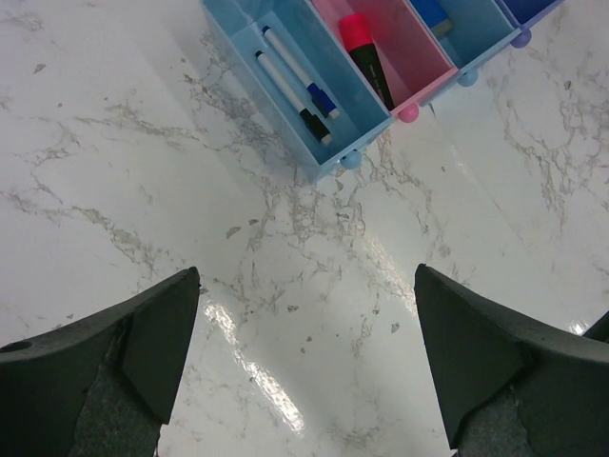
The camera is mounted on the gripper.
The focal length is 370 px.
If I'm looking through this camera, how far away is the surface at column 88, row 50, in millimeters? Its depth is about 343 mm.
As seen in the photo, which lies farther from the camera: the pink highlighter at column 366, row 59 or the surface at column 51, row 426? The pink highlighter at column 366, row 59 is deeper.
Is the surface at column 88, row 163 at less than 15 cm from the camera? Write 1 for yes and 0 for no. 0
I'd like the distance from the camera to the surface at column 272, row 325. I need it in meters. It's 0.351 m away.
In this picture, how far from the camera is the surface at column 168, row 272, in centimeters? Depth: 34.0 cm.
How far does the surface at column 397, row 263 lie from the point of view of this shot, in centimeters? I'd say 37.4 cm.
